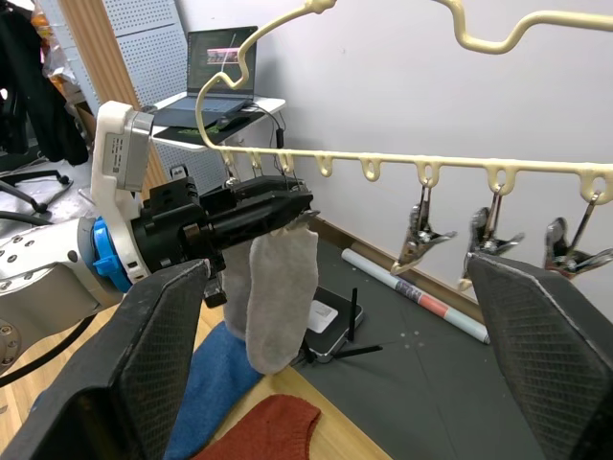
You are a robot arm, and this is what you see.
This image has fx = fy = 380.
depth at the light grey ankle sock at (282,301) - 0.359 metres
the spot at pixel (167,328) camera depth - 0.075 metres
lens-to-spot at pixel (130,316) distance - 0.070 metres
camera-to-spot at pixel (412,294) distance - 1.170 metres
